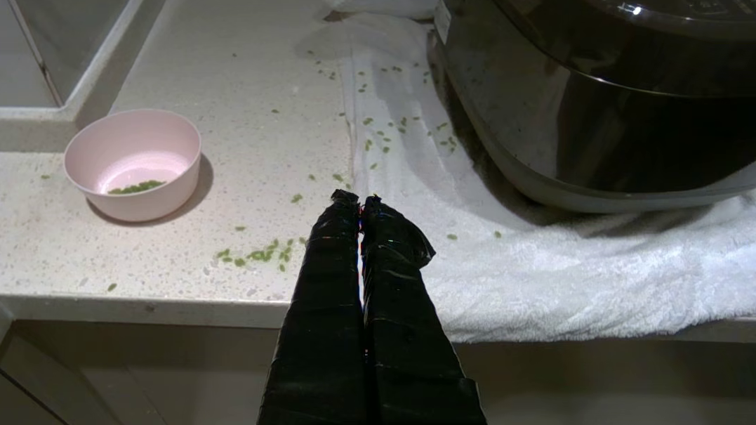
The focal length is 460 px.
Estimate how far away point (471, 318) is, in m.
0.35
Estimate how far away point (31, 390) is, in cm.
43.7
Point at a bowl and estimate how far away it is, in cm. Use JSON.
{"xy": [134, 164], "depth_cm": 45.1}
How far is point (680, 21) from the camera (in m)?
0.26
